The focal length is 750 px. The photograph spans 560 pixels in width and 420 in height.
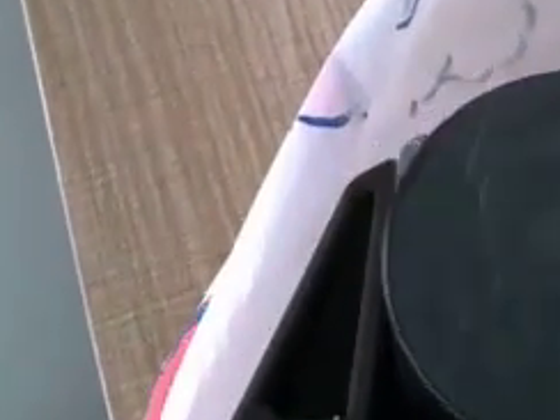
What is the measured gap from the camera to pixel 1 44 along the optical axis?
109.1cm

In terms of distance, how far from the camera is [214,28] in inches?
8.85

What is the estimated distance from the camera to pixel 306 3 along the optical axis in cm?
22.3

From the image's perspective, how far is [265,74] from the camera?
21.6cm

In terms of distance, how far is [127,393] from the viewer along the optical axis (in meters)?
0.187

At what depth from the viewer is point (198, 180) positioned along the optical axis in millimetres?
207

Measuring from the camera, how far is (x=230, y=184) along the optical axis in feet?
0.671

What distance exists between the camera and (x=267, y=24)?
0.730ft
